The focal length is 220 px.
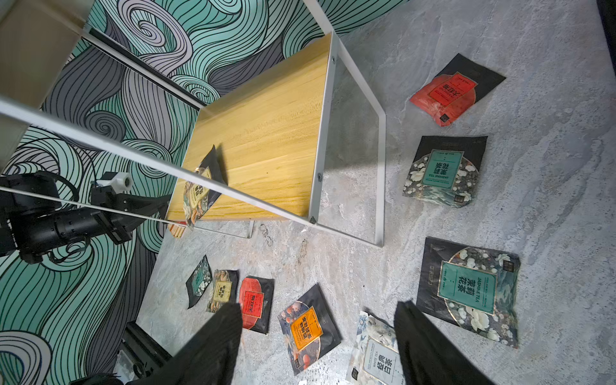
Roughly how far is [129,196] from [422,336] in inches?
23.04

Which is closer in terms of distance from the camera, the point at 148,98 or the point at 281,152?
the point at 281,152

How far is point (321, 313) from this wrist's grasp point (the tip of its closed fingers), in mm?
249

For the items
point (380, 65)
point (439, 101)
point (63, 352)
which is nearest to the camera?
point (439, 101)

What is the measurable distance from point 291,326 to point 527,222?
0.324m

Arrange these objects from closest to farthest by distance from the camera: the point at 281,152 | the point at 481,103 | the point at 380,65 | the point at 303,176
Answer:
the point at 303,176, the point at 281,152, the point at 481,103, the point at 380,65

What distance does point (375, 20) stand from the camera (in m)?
0.432

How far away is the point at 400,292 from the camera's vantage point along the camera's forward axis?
0.267 metres

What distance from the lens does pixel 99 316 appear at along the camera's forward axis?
1.965 ft

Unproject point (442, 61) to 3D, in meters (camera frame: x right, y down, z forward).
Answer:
(0.194, -0.180, 0.325)

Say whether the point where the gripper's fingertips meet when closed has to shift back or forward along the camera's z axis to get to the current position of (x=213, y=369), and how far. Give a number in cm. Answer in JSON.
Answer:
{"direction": "back", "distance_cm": 2.2}

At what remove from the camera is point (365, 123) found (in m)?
0.371

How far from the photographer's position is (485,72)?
0.929 feet

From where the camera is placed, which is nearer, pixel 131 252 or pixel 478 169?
pixel 478 169

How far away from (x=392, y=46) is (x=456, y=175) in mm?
259

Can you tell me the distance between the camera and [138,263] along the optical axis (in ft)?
2.211

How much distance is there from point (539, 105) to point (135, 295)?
0.985 meters

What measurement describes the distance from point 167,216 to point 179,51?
556mm

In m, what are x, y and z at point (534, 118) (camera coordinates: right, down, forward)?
(0.247, -0.075, 0.240)

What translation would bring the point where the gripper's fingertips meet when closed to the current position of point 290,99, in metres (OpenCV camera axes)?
(-0.026, -0.146, 0.147)

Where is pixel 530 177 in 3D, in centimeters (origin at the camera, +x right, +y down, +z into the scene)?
(22.9, -1.2, 22.8)

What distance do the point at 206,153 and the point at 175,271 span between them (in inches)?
16.91

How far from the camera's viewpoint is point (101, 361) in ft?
1.967

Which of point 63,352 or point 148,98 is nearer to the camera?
point 63,352

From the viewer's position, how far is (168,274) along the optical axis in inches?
23.70

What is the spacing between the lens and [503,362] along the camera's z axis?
20.5 cm

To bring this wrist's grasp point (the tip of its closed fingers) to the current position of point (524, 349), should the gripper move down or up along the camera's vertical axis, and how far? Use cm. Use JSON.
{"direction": "down", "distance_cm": 8.8}
